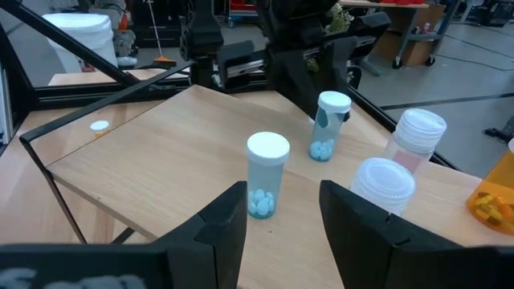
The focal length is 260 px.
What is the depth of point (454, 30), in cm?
457.2
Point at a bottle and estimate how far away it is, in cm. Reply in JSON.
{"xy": [334, 103], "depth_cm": 20.7}
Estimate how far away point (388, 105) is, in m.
2.402
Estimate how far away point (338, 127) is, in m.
0.220
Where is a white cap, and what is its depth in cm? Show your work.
Pixel: (268, 147)
Opposite edges: (246, 148), (289, 148)
Apparent span = 289 − 246 = 43 px
Physical span ≈ 2.5 cm
Distance from the camera = focal length × physical span ÷ apparent span = 260 × 2.5 ÷ 43 = 15.1 cm
